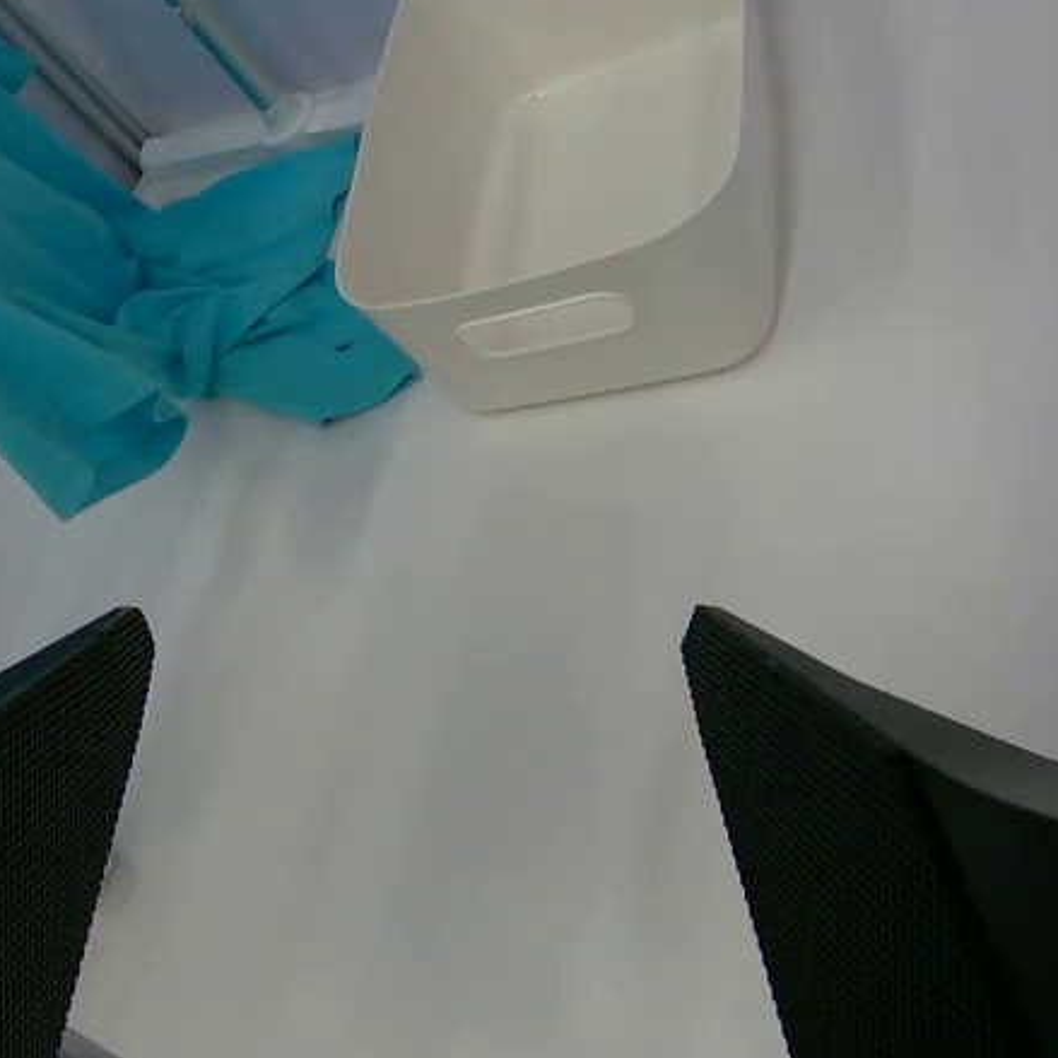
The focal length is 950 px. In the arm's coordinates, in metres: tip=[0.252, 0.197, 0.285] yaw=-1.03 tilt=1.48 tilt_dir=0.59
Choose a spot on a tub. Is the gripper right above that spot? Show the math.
Tub: at (606, 283)
Where the gripper would land: (801, 917)
Offset right in the image ≈ -0.005 m
Offset up in the image ≈ 0.239 m
Image right, in the arm's axes = (cos(yaw), sin(yaw)) = (cos(-1.03), sin(-1.03)) = (0.515, -0.857)
Image up, in the arm's axes = (-sin(yaw), cos(yaw)) = (0.857, 0.515)
Move = offset right × image right + offset up × image up = -0.005 × (0.515, -0.857) + 0.239 × (0.857, 0.515) = (0.202, 0.127) m
Target = tip + move = (0.252, 0.197) + (0.202, 0.127) = (0.454, 0.324) m
Distance to move = √(0.202² + 0.127²) = 0.239 m
Lined up (within 0.02 m)? 0.239 ≥ 0.02, so no
